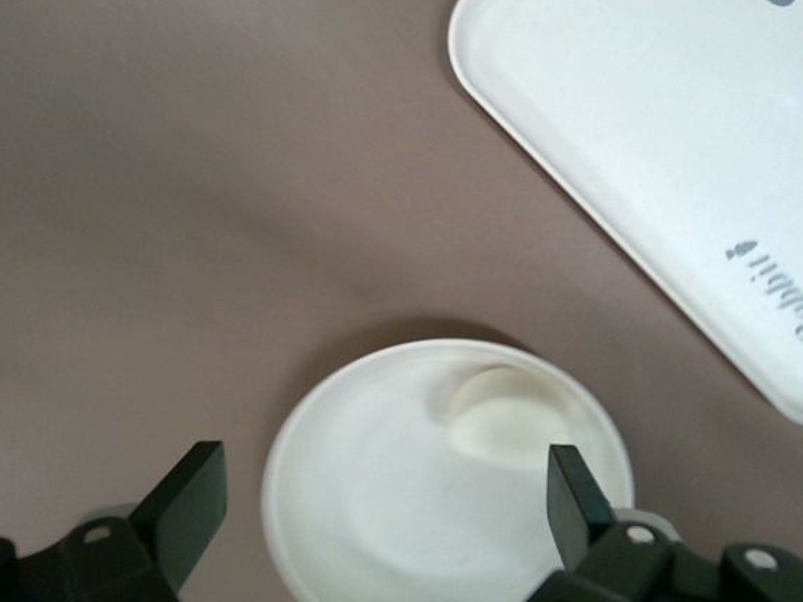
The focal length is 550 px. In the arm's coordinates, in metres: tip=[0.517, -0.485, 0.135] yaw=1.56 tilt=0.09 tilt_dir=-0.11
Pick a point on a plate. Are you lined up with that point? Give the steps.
Plate: at (393, 499)
Spot straight below the gripper: (402, 353)
Gap right in the picture ≈ -0.009 m
Gap up in the picture ≈ -0.092 m
Picture right, in the arm's axes = (cos(yaw), sin(yaw)) = (cos(1.56), sin(1.56)) = (0.011, 1.000)
Picture up, in the arm's axes = (-sin(yaw), cos(yaw)) = (-1.000, 0.011)
Move = gap right × picture right + gap up × picture up = -0.009 × (0.011, 1.000) + (-0.092) × (-1.000, 0.011) = (0.092, -0.010) m
Goal = tip + move = (0.517, -0.485) + (0.092, -0.010) = (0.609, -0.495) m
Distance to move = √(0.092² + (-0.010)²) = 0.093 m
Lined up (within 0.02 m)? 0.093 ≥ 0.02, so no
